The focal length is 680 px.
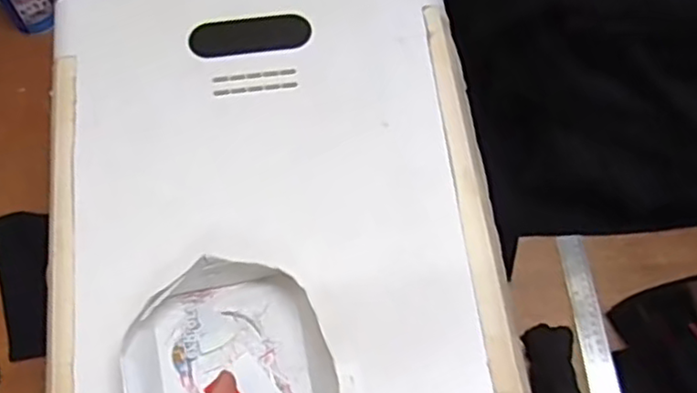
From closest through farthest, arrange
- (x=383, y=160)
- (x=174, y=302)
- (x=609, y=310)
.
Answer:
(x=174, y=302) → (x=383, y=160) → (x=609, y=310)

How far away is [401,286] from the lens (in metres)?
0.591

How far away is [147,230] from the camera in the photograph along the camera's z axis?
2.020ft

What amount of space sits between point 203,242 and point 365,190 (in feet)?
0.514

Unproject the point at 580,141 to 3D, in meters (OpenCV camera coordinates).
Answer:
(0.238, -0.056, 0.721)

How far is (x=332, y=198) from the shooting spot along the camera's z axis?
63.1cm

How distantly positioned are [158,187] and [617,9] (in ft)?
1.436

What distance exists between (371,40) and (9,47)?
525mm

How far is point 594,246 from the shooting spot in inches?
31.22

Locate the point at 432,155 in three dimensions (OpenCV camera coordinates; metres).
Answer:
(0.078, -0.037, 0.645)

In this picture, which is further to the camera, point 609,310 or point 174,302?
point 609,310

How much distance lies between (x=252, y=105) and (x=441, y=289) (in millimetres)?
253

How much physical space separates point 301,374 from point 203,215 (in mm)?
177

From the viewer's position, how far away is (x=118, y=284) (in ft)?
1.937

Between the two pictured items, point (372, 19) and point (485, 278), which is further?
point (372, 19)

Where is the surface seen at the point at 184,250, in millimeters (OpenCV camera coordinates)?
(-149, 50, 614)

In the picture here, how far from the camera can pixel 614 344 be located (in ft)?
2.450

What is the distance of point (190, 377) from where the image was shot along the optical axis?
1.799 feet

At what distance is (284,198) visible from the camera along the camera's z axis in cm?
63.5

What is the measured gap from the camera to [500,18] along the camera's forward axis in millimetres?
703

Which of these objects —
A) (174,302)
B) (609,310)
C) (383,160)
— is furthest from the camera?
(609,310)

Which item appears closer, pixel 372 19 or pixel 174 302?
pixel 174 302

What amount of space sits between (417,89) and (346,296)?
0.717 ft
